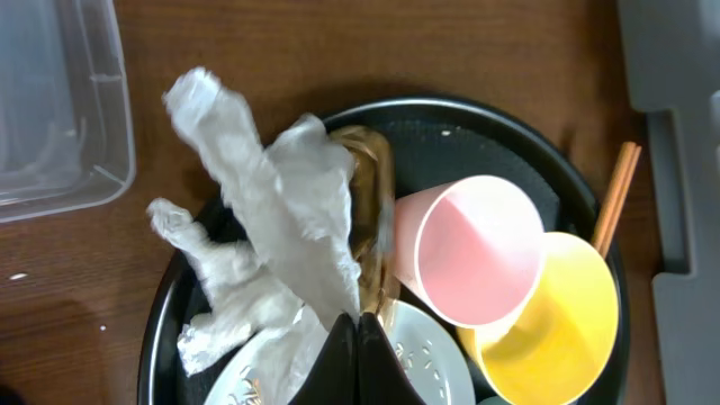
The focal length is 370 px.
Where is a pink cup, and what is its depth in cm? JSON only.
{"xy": [468, 223], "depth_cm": 22.9}
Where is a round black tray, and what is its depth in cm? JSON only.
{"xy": [456, 140], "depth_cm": 27.5}
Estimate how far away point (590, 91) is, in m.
0.32
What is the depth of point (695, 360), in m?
0.32
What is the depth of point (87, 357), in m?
0.21
